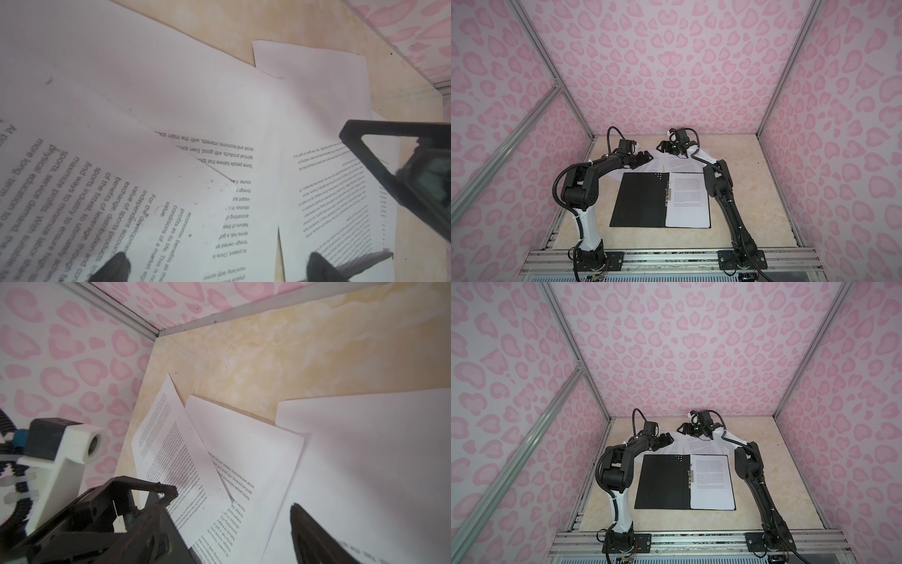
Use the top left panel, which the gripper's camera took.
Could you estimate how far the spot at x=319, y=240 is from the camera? ~21.5 cm
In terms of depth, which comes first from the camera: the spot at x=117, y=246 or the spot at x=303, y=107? the spot at x=117, y=246
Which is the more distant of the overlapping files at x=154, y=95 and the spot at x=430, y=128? the spot at x=430, y=128
